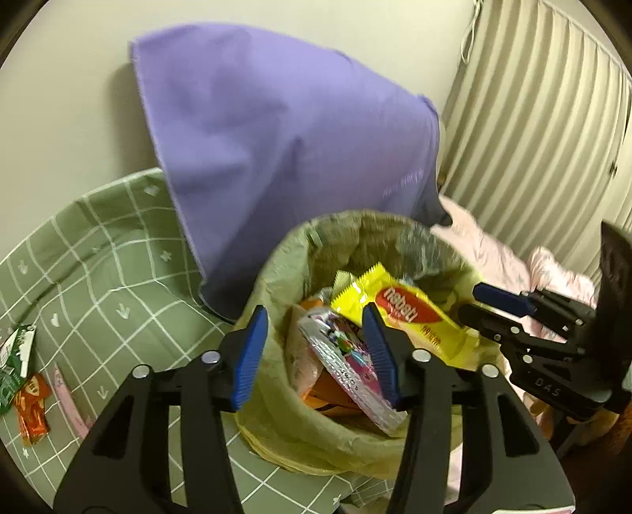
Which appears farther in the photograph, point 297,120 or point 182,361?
point 297,120

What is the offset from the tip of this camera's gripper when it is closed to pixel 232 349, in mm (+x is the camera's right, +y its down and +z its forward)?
(-30, 1, -47)

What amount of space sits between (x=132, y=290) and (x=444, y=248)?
332 millimetres

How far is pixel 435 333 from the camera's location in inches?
7.06

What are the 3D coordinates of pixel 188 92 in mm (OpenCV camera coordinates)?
(-126, -163, 181)

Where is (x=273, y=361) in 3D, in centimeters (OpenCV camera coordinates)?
(-2.4, 6.5, 13.8)

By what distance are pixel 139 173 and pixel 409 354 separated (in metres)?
0.251

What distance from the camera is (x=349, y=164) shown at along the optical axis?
1.133ft

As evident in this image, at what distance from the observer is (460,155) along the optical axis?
5.916 feet

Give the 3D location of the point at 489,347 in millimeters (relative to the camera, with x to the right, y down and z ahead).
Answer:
(151, 80, 156)

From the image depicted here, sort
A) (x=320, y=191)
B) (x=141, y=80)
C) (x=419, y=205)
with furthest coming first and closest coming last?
(x=419, y=205) > (x=320, y=191) > (x=141, y=80)

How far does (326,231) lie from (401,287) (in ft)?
0.276

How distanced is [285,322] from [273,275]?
0.123 feet

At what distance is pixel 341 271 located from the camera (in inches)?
9.89

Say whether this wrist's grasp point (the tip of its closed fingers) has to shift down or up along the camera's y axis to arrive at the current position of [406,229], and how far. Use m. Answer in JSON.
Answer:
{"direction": "up", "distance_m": 0.061}

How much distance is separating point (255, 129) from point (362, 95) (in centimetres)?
21.6

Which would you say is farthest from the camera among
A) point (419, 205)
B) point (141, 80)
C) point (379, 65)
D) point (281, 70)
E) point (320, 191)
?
point (419, 205)

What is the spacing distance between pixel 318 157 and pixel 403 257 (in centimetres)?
15.4

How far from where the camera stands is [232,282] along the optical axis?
27.9 cm

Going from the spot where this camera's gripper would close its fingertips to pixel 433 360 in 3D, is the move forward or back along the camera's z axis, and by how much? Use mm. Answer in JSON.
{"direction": "back", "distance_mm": 63}

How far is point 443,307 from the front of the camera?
0.225m

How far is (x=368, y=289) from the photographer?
211mm

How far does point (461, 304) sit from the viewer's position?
0.205m

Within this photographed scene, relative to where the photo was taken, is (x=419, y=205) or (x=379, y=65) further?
(x=419, y=205)

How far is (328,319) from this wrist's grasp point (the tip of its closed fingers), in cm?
4.3

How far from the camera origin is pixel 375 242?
0.245 m

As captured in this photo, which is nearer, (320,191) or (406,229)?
(406,229)
